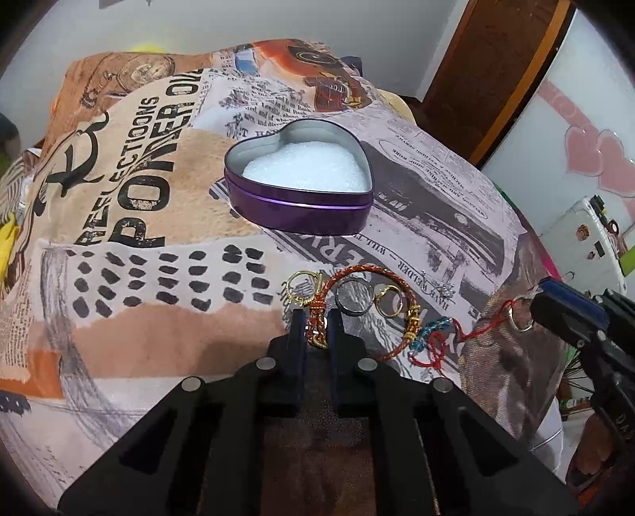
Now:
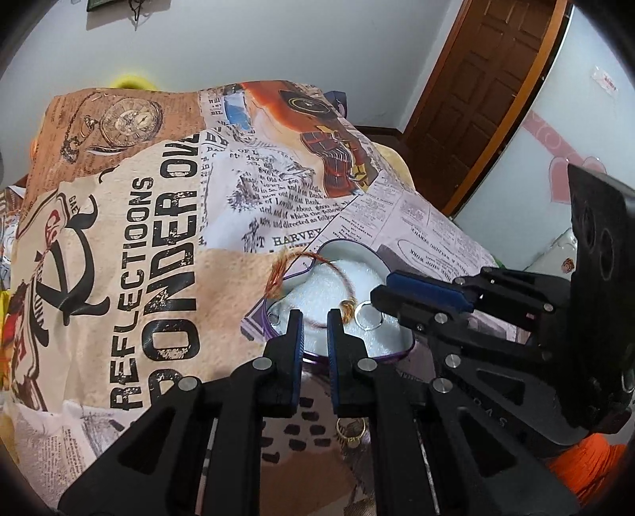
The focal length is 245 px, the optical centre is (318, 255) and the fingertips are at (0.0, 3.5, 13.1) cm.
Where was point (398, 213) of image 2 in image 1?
[383, 124]
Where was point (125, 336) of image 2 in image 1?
[108, 196]
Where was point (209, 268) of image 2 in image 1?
[191, 141]
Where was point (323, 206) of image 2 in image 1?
[309, 116]
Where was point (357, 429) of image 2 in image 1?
[306, 292]
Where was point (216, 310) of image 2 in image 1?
[191, 175]
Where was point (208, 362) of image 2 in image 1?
[172, 214]
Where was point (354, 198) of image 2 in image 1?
[342, 112]
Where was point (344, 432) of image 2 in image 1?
[291, 293]
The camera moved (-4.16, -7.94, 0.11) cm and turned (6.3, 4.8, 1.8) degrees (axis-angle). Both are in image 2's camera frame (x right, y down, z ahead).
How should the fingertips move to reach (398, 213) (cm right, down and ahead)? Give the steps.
In image 1: (383, 124)
Lens distortion: too large to triangulate
Estimated depth ≈ 27.3 cm
Right of the camera ≈ 9.4 cm
Down from the camera ≈ -5.0 cm
Offset = (right, down, depth) - fingertips = (9.4, -5.0, 27.3) - (0.0, 3.5, 13.1) = (9.4, -8.5, 14.2) cm
Would the fingertips close on that exact spot? no
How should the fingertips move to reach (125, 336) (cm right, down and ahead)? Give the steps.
In image 1: (108, 196)
Lens distortion: too large to triangulate
Estimated depth ≈ 11.8 cm
Right of the camera ≈ -12.8 cm
Down from the camera ≈ 5.4 cm
Offset = (right, down, depth) - fingertips = (-12.8, 5.4, 11.8) - (0.0, 3.5, 13.1) = (-12.8, 1.9, -1.3) cm
Would the fingertips close on that exact spot? no
